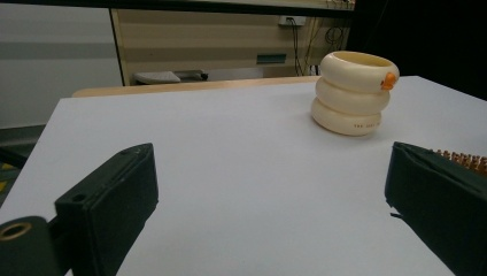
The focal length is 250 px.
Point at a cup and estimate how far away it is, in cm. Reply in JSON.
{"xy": [352, 93], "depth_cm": 32.1}
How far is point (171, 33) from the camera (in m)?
1.33
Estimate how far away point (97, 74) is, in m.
1.28
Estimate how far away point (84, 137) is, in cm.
29.8
